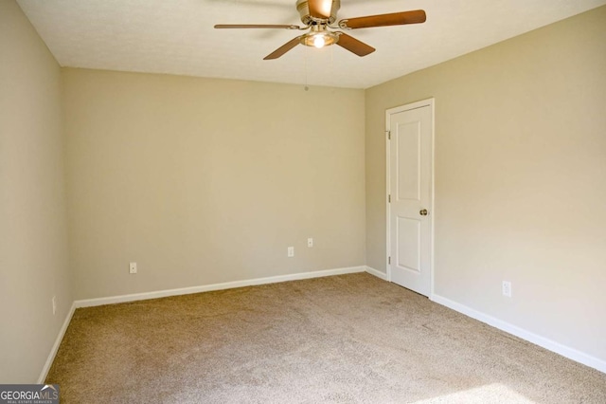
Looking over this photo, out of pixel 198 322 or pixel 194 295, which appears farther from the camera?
pixel 194 295

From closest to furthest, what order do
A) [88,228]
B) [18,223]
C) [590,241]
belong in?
[18,223], [590,241], [88,228]

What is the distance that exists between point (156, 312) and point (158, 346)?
0.80 metres

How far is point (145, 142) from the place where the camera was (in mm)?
4055

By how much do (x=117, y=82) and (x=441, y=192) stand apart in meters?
3.45

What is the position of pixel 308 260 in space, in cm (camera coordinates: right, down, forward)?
(7, 74, 489)

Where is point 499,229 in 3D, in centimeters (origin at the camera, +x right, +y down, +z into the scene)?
(166, 24, 327)

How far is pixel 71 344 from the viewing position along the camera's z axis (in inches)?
120

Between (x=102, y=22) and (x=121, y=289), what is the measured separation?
8.52ft

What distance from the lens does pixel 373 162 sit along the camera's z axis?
4.96 m

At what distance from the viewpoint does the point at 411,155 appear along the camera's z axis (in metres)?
4.27

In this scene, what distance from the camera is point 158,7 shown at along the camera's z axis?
2457 millimetres

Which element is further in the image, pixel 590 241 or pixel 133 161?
pixel 133 161

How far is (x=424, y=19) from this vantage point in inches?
79.7

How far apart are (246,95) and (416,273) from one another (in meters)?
2.77

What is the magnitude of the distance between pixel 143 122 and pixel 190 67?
2.52 feet

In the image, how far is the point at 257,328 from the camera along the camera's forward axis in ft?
10.9

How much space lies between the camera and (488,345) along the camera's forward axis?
2.96 m

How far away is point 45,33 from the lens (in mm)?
2869

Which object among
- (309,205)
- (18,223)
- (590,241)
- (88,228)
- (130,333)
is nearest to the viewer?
(18,223)

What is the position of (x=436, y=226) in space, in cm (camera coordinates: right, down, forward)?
(136, 25, 395)

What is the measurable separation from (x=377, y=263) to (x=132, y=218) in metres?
2.96
